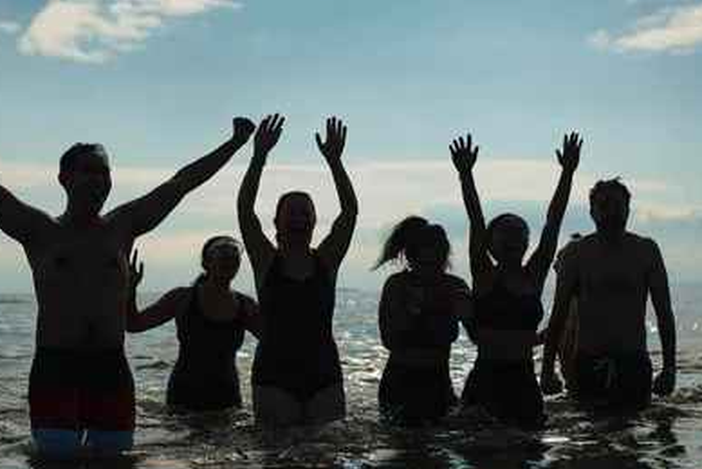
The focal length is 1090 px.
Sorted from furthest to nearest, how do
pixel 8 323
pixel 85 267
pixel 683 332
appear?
1. pixel 8 323
2. pixel 683 332
3. pixel 85 267

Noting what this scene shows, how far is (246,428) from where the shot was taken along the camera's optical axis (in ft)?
30.0

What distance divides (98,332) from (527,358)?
3788 mm

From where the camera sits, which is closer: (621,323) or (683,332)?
(621,323)

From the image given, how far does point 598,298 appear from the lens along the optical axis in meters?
9.89

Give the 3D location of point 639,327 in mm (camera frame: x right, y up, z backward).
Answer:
(2608, -845, -9989)

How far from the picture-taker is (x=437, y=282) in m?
9.10

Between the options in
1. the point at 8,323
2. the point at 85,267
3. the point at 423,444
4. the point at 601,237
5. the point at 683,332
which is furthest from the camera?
the point at 8,323

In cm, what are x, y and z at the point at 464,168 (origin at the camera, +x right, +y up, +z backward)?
(88, 51, -852)

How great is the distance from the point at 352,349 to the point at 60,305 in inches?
685

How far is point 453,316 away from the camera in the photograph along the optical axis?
29.8ft

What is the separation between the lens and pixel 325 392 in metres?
8.45

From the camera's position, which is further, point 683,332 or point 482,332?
point 683,332

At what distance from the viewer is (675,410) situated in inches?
430

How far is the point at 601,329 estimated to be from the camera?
9.92m

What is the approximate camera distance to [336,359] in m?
8.72

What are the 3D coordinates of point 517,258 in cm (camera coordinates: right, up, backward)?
(135, -20, -893)

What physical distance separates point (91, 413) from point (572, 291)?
483 centimetres

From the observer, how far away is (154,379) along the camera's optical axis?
16.1 meters

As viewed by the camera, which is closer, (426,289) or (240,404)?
(426,289)

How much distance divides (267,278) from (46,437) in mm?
2139

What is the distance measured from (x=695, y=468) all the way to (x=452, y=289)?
8.08 ft

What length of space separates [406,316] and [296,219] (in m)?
1.33
